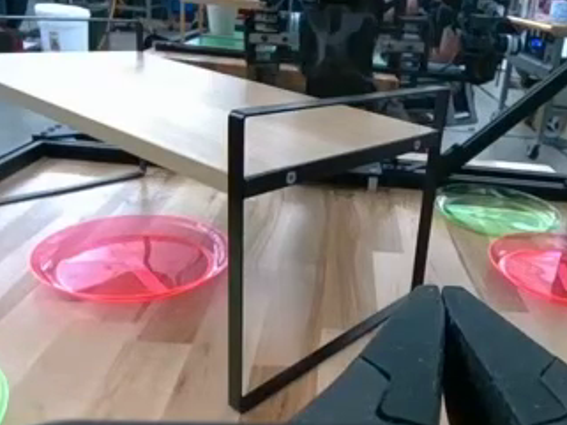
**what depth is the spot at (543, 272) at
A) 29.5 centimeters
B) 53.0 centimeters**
B)

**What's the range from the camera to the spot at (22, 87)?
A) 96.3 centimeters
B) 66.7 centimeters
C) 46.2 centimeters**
C)

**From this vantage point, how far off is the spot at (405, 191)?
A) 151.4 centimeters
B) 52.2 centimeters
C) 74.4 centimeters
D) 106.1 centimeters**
C)

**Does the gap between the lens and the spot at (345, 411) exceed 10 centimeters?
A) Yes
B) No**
B)

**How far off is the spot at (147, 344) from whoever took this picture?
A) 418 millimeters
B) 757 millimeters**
A)

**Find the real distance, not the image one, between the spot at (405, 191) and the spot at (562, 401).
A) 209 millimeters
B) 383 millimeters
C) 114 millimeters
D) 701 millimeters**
D)

